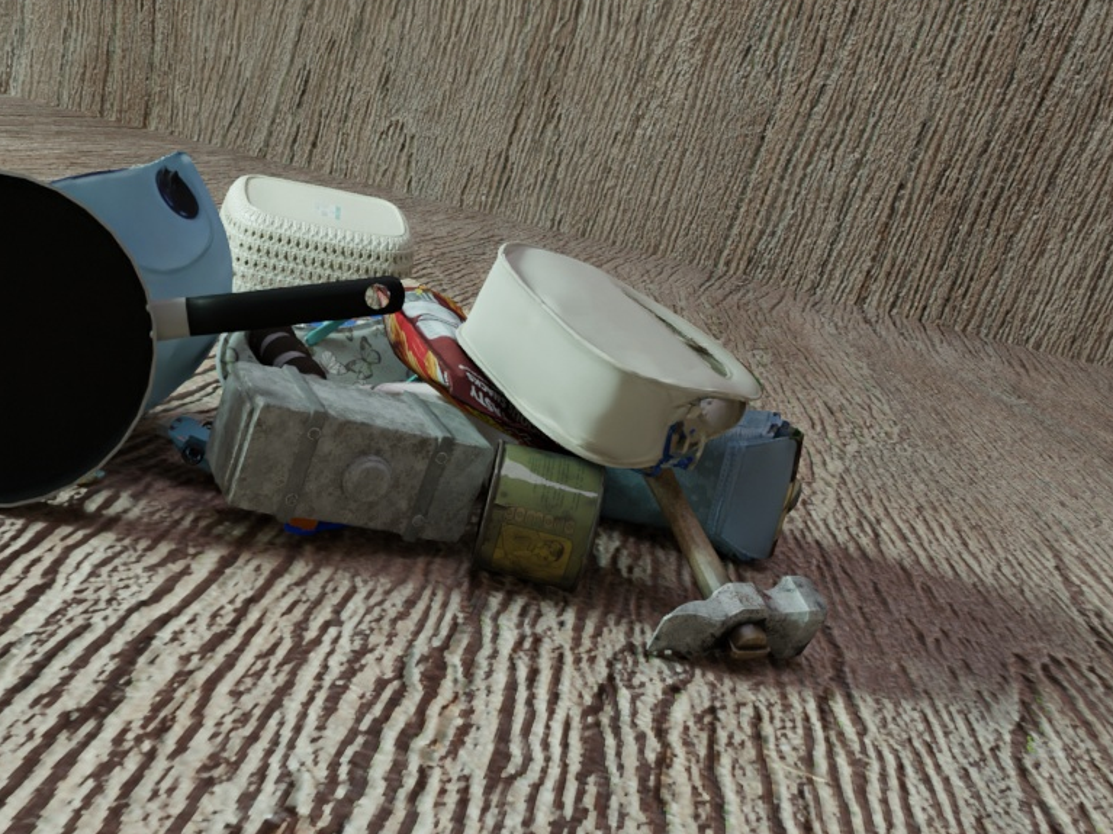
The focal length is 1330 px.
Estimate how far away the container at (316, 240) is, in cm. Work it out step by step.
Opposite edges: (226, 235), (406, 218)
Actual size ≈ 20.3 cm
Apparent size = √((406 − 226)² + (235 − 218)²) = 181 px
Depth = focal length × actual size / apparent size = 1330 × 20.3 / 181 = 149.2 cm
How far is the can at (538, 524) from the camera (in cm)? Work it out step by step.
Opposite edges: (555, 453), (525, 579)
Actual size ≈ 8.8 cm
Apparent size = √((555 − 525)² + (579 − 453)²) = 130 px
Depth = focal length × actual size / apparent size = 1330 × 8.8 / 130 = 90.0 cm
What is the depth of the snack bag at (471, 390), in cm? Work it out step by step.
Opposite edges: (405, 292), (563, 450)
Actual size ≈ 16.4 cm
Apparent size = √((563 − 405)² + (450 − 292)²) = 223 px
Depth = focal length × actual size / apparent size = 1330 × 16.4 / 223 = 97.8 cm
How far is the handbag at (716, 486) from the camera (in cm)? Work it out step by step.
Opposite edges: (604, 485), (798, 486)
Actual size ≈ 15.7 cm
Apparent size = √((798 − 604)² + (486 − 485)²) = 194 px
Depth = focal length × actual size / apparent size = 1330 × 15.7 / 194 = 107.6 cm
